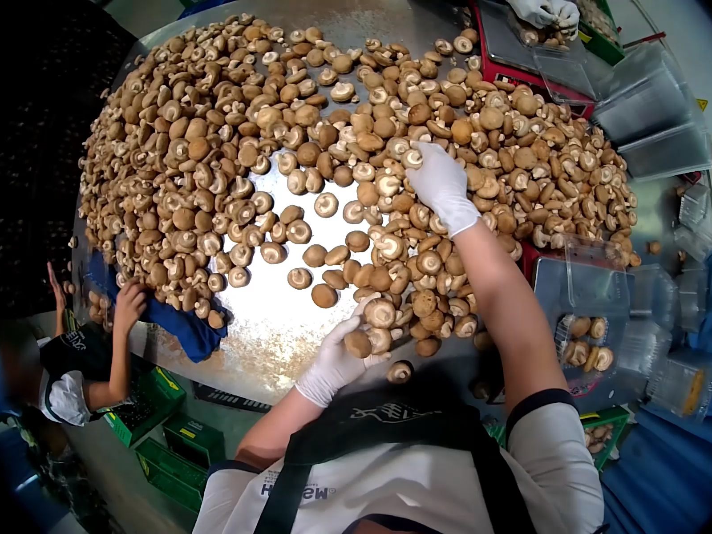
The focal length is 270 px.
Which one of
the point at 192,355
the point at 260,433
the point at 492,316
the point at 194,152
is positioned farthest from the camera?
the point at 192,355

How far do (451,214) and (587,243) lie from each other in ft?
1.151

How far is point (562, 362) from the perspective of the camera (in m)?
0.322

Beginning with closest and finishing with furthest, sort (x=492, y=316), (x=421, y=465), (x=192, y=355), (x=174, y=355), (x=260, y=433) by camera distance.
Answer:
(x=421, y=465) < (x=492, y=316) < (x=260, y=433) < (x=192, y=355) < (x=174, y=355)

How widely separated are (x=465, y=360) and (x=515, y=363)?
0.285m

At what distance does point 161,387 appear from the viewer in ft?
4.536

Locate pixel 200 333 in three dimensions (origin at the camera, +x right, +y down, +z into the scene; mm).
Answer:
(-327, 137, 495)

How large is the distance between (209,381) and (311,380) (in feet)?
1.077

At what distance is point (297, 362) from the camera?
51.4 centimetres

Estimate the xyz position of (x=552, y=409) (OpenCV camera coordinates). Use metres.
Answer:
(0.186, 0.137, 0.184)

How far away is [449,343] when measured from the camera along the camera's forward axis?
503mm

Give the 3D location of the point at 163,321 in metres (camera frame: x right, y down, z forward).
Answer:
(-0.421, 0.118, 0.480)

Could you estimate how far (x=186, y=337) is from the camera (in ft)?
1.551

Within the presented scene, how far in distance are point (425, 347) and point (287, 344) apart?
0.866ft

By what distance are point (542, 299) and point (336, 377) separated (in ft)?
1.158

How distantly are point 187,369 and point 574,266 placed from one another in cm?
83.1

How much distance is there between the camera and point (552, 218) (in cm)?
38.4

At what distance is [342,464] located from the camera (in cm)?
22.7

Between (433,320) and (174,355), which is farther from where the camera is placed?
(174,355)

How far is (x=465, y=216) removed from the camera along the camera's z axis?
32.7cm

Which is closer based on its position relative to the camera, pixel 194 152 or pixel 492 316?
pixel 492 316

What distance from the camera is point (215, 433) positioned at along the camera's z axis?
135.9cm
